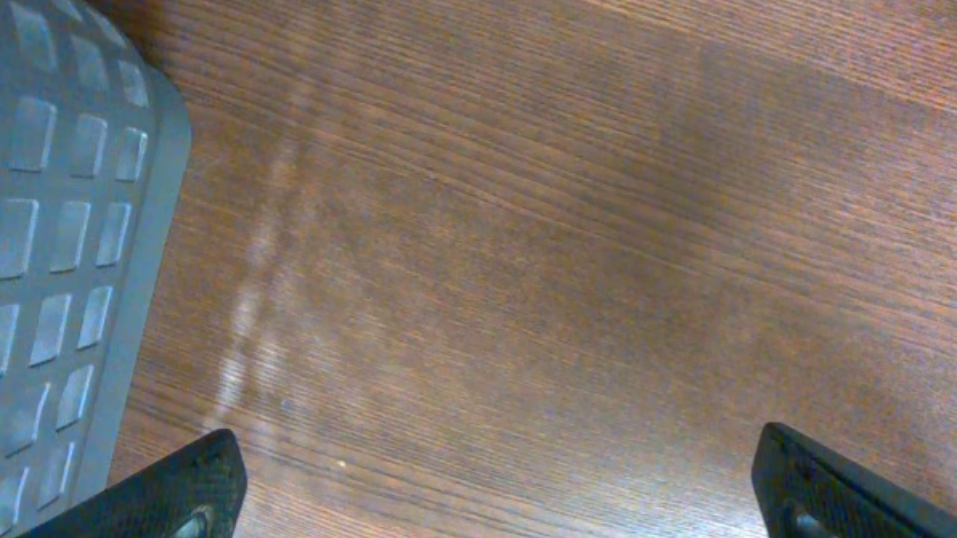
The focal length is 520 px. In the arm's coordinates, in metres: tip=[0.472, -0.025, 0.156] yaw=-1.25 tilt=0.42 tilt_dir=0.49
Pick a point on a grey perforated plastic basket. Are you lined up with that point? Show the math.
Grey perforated plastic basket: at (89, 127)
Spot straight below the gripper: (525, 326)
Offset right in the image ≈ -0.153 m
Offset up in the image ≈ 0.080 m
Image right, in the arm's axes = (cos(yaw), sin(yaw)) = (cos(-1.25), sin(-1.25)) = (0.315, -0.949)
Image up, in the arm's axes = (-sin(yaw), cos(yaw)) = (0.949, 0.315)
Move = offset right × image right + offset up × image up = -0.153 × (0.315, -0.949) + 0.080 × (0.949, 0.315) = (0.028, 0.170) m
Goal = tip + move = (0.472, -0.025) + (0.028, 0.170) = (0.500, 0.145) m
Length of the move = √(0.028² + 0.170²) = 0.172 m
Lined up (within 0.02 m)? 0.172 ≥ 0.02, so no
